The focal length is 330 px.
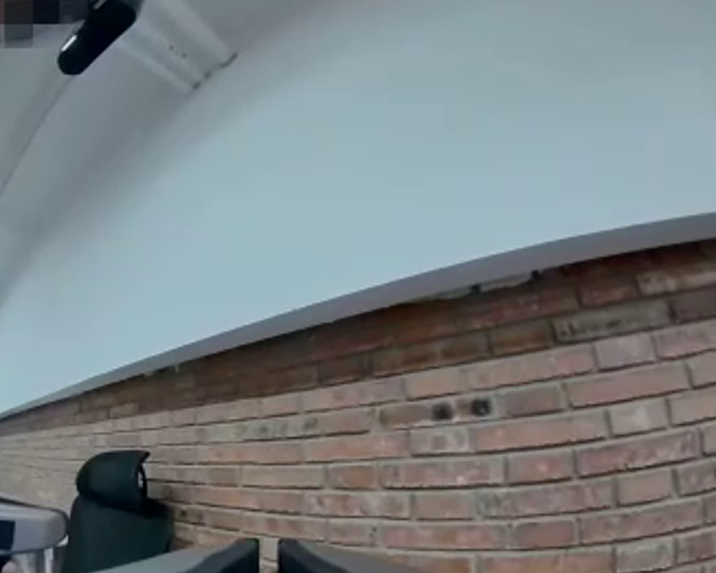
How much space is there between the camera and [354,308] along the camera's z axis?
0.700 m

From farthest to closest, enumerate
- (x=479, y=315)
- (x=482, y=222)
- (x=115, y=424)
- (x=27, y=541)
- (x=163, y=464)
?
(x=115, y=424)
(x=163, y=464)
(x=479, y=315)
(x=482, y=222)
(x=27, y=541)

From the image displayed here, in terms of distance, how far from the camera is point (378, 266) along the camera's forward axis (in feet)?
2.108

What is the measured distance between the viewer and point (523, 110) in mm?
673

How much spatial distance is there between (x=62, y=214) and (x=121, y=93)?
1.006 meters

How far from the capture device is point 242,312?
730 millimetres

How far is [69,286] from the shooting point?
130.8 centimetres

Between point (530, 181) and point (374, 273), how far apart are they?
1.076 feet

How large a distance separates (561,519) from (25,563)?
1906 mm

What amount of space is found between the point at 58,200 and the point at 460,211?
9.354 feet

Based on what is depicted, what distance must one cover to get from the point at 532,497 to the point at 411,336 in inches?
14.96

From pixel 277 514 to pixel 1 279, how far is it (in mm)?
4150

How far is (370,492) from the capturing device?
0.583 meters

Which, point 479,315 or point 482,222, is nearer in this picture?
point 482,222

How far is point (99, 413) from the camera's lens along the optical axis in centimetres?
103.2

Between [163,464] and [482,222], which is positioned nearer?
[482,222]

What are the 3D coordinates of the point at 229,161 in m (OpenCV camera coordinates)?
(-0.389, -0.417, 1.023)

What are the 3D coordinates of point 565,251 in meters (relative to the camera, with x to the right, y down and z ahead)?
(0.358, -0.073, 0.570)

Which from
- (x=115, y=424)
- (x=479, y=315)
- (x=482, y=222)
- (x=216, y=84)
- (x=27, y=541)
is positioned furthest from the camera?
(x=216, y=84)

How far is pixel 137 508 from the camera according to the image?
0.599 metres

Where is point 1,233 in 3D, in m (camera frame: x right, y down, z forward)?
(-3.107, -0.731, 2.011)

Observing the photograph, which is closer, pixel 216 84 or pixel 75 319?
pixel 75 319

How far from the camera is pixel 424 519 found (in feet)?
1.730
